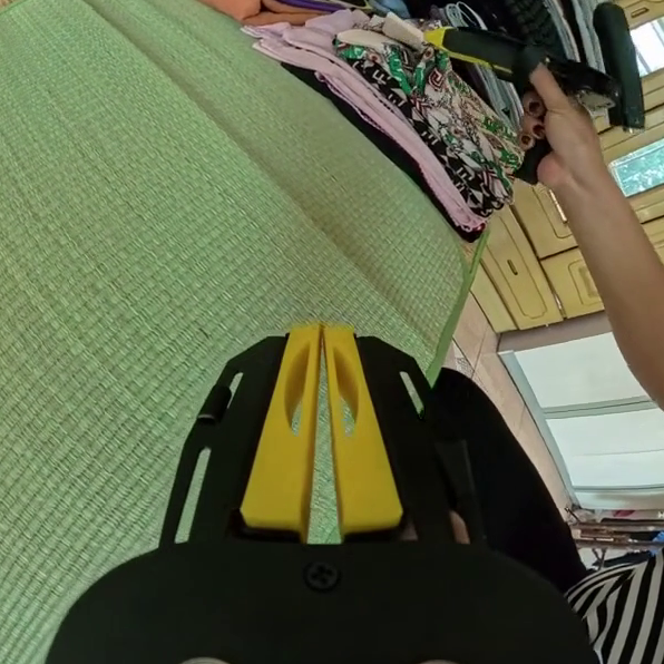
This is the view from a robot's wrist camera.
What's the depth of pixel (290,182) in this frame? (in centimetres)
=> Depth: 31.9 cm.
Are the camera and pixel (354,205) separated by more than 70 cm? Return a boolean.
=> False
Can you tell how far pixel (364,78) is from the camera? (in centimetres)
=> I'd say 37.1 cm.
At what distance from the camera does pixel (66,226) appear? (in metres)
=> I'd estimate 0.189 m.
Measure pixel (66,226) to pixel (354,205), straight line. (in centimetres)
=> Just about 30.6 cm.
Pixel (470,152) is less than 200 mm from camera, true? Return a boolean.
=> False
